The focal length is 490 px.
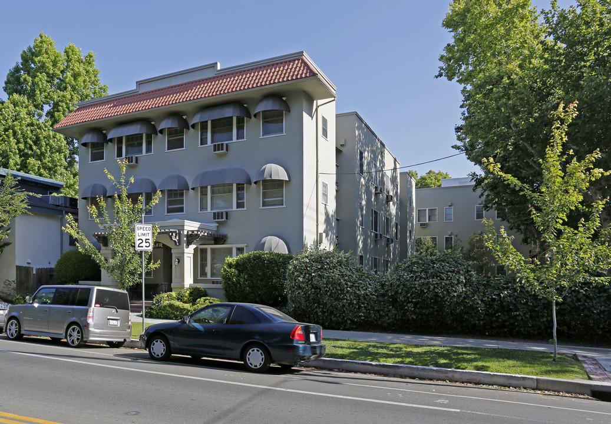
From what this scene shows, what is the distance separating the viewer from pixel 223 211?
22781mm

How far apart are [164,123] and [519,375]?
63.2 ft

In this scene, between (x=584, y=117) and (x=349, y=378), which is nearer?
(x=349, y=378)

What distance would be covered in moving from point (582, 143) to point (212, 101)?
15691 millimetres

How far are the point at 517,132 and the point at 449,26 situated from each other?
10930mm

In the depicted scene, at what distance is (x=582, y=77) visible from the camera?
61.5 feet

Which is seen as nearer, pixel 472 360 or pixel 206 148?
pixel 472 360

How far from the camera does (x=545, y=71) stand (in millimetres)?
19750

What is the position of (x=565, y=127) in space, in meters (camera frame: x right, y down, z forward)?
(6.03, -1.96, 11.30)

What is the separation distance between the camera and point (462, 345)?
43.5 feet

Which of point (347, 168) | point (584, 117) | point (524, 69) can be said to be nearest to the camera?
point (584, 117)

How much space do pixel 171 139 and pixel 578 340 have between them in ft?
64.0

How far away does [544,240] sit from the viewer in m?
11.0

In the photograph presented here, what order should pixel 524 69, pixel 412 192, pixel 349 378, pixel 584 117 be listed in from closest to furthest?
1. pixel 349 378
2. pixel 584 117
3. pixel 524 69
4. pixel 412 192

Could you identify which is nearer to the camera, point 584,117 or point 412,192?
point 584,117

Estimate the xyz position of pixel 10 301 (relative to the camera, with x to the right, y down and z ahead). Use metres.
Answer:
(-14.96, 4.55, 24.75)

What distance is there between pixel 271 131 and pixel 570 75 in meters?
12.4

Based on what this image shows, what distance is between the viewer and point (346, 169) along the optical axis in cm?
2664

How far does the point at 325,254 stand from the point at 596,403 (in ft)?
34.0

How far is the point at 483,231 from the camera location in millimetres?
42469

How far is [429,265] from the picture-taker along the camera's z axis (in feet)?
51.9

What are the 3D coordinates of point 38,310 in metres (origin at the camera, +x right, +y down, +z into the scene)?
(-7.27, 2.68, 13.27)

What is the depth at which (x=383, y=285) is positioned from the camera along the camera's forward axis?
1680 centimetres
